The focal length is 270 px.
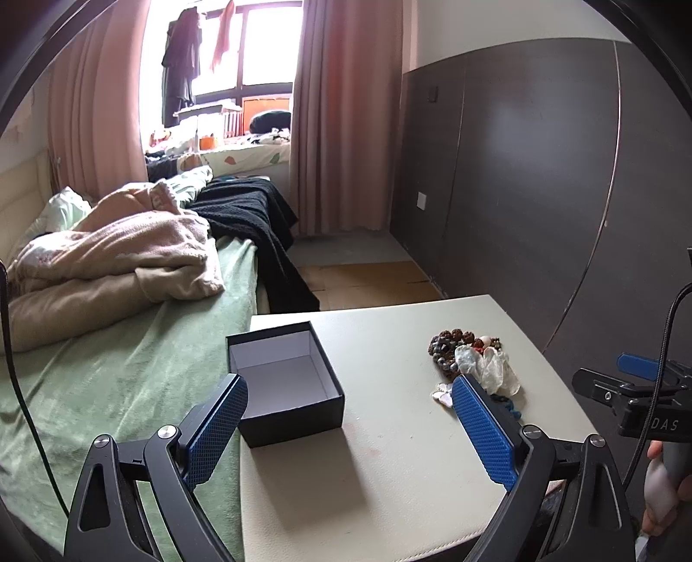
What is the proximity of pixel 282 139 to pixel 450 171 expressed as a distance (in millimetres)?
1034

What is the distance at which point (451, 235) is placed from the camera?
44.45 inches

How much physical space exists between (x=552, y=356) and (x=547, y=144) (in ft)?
2.094

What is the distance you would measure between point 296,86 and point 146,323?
1427mm

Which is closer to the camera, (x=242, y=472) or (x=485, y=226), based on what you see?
(x=242, y=472)

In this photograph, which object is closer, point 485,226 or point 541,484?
point 541,484

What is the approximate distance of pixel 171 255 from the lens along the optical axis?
0.411 m

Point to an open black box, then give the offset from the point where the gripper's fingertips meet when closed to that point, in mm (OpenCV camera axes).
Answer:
[283,383], offset (-76, 63, 168)

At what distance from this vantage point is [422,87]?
107.7cm

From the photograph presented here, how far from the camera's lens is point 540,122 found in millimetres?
512

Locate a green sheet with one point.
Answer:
[108,381]

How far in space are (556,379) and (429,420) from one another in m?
0.223

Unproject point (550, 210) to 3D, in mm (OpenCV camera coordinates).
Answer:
(591, -263, 579)

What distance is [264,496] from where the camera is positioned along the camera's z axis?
18.6 cm

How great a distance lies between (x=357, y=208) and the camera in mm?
1671

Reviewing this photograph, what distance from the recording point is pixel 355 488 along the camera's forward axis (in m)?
0.203

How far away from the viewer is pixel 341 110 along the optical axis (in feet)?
4.139

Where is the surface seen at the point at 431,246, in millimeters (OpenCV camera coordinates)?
(433, -282, 1319)
